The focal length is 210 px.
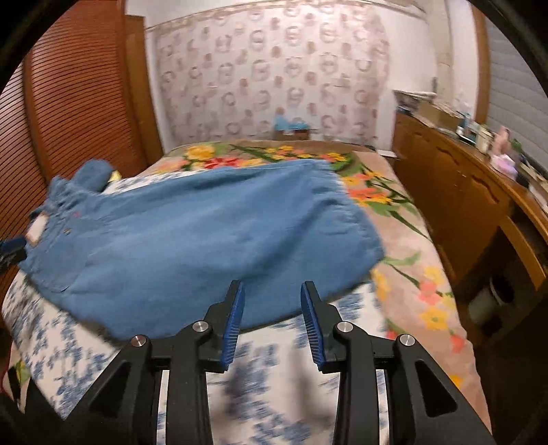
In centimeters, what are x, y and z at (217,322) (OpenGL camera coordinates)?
(-2.2, -3.5, -8.2)

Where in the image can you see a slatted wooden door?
(79,96)

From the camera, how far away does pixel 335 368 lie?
0.210 feet

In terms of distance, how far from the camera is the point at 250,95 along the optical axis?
1.658 m

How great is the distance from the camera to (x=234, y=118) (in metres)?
1.831

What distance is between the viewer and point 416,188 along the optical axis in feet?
4.153

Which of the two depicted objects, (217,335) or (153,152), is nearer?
(217,335)

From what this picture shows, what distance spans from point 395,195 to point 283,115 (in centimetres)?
140.7

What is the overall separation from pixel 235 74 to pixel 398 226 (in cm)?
185.3

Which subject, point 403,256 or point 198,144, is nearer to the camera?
point 403,256

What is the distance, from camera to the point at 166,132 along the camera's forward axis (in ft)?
6.255

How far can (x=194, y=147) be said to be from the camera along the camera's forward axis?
1348mm

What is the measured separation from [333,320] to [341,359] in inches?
0.86

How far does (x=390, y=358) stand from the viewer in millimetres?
62

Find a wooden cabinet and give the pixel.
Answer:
(462, 192)

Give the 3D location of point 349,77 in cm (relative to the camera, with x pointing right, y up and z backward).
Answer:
(67.8, 137.5, -137.5)

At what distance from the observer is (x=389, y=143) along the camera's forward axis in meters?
1.700

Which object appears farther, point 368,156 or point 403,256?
point 368,156

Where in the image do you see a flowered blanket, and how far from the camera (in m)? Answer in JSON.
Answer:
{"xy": [411, 240], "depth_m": 0.555}

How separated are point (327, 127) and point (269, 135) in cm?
55.4
